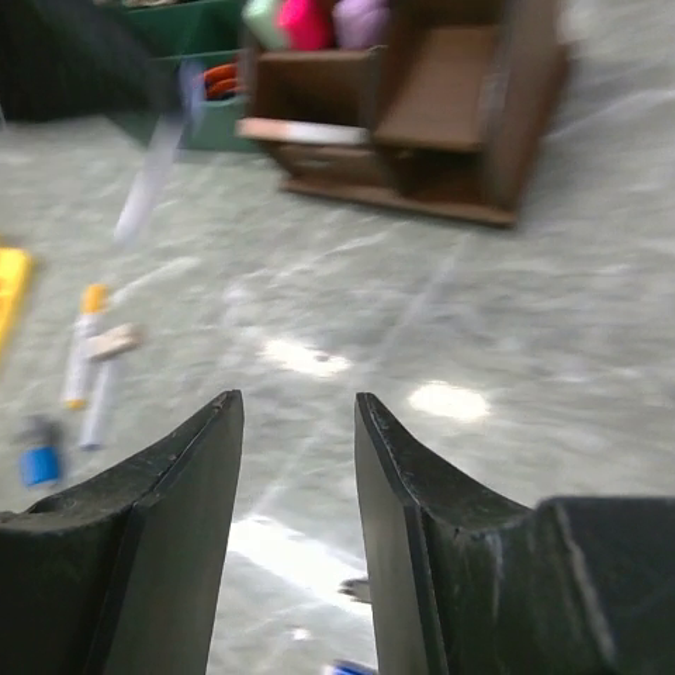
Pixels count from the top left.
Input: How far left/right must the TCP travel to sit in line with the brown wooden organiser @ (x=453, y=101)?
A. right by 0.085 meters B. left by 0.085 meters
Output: A
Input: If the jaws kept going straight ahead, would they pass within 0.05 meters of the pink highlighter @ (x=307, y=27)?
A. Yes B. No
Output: A
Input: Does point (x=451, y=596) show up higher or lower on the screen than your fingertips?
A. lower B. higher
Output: A
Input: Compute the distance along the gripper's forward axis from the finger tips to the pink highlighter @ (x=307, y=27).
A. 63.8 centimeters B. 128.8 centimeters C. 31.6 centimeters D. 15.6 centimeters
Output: C
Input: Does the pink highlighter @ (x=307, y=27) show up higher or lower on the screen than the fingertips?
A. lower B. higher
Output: B
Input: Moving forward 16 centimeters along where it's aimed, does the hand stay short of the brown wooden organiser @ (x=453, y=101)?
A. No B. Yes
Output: B
